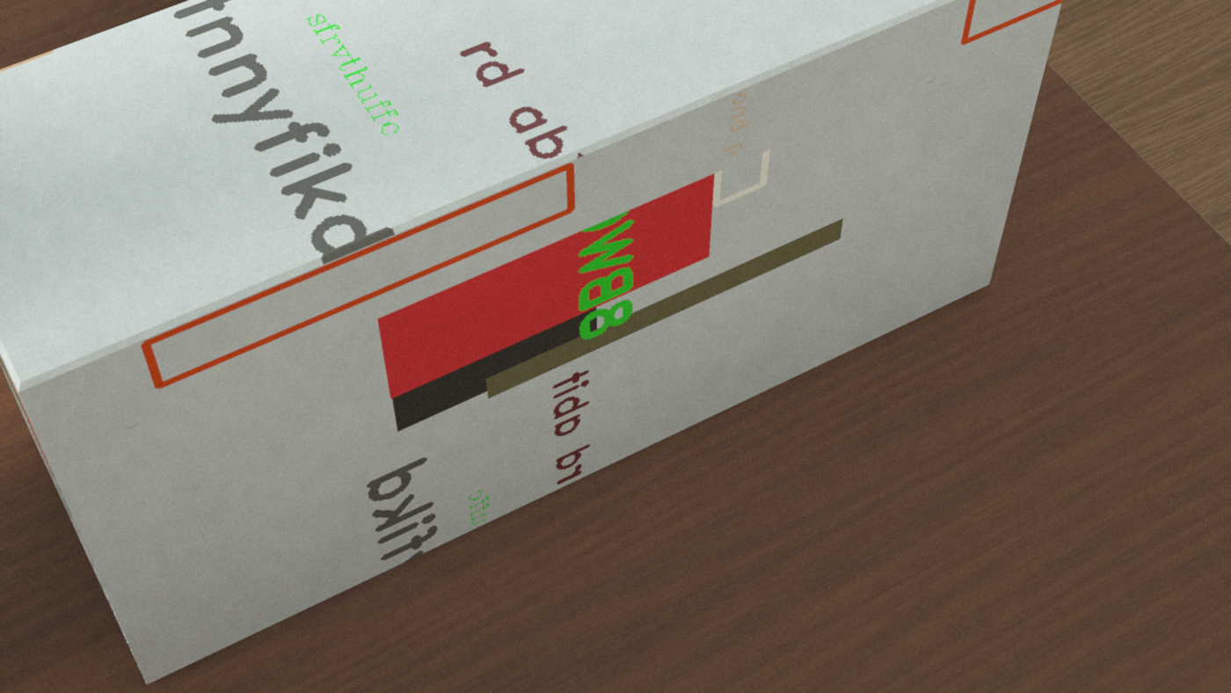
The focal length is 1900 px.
**Question:** Report the depth difference of the spot at pixel <937, 594> with respect to the spot at pixel <185, 269>. Use a full sentence.
**Answer:** Relative to the camera, the spot at pixel <937, 594> is deeper than the spot at pixel <185, 269> by 2.8 inches.

**Question:** Who is nearer to the camera, the spot at pixel <226, 408> or the spot at pixel <8, 16>? Use a full sentence.
**Answer:** From the camera's viewpoint, the closer of the spot at pixel <226, 408> and the spot at pixel <8, 16> is the spot at pixel <226, 408>.

**Question:** farther from camera: the spot at pixel <935, 667> or the spot at pixel <167, 3>? Use a full sentence.
**Answer:** Of the spot at pixel <935, 667> and the spot at pixel <167, 3>, the camera is farther from the spot at pixel <167, 3>.

**Question:** the depth at the spot at pixel <1, 416>? Use a full sentence.
**Answer:** From where the picture was taken, the spot at pixel <1, 416> is about 14.4 inches away.

**Question:** What's the distance between the spot at pixel <167, 3> and the spot at pixel <185, 269>? Use a full sentence.
**Answer:** The spot at pixel <167, 3> and the spot at pixel <185, 269> sit about 7.1 inches from each other.

**Question:** I need the actual distance from the spot at pixel <935, 667> to the spot at pixel <226, 408>, not the on-screen one. Use a full sentence.
**Answer:** The distance of the spot at pixel <935, 667> from the spot at pixel <226, 408> is about 5.2 inches.

**Question:** If you measured straight from the spot at pixel <937, 594> to the spot at pixel <1, 416> with a ruler, what would you get? Use a full sentence.
**Answer:** The vector from the spot at pixel <937, 594> to the spot at pixel <1, 416> has a length of 7.1 inches.

